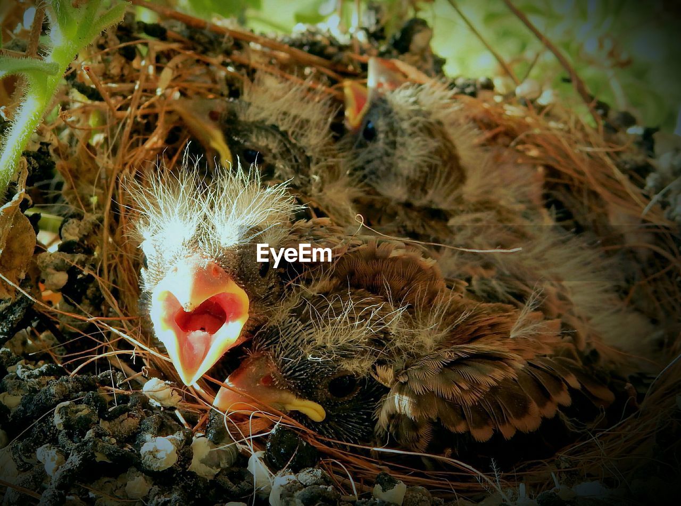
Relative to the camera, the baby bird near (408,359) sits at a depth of 12 cm.
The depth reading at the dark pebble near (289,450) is 11 cm.
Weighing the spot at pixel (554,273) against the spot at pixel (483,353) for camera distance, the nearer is the spot at pixel (483,353).
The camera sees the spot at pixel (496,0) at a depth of 15 cm.
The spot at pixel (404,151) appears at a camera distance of 15 cm.
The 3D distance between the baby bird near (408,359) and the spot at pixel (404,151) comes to 5 cm.
